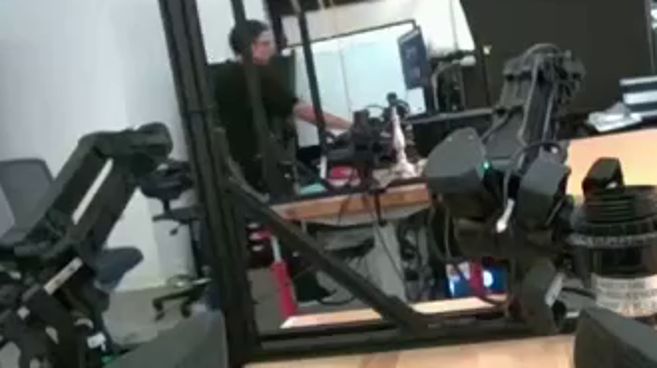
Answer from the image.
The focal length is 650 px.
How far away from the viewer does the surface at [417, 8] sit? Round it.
454 centimeters
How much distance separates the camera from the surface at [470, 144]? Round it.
57 centimeters
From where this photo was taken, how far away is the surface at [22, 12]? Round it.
462 centimeters
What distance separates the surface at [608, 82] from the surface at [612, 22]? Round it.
38 centimeters
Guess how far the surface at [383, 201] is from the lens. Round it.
212 centimeters
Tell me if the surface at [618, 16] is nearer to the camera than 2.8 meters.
no
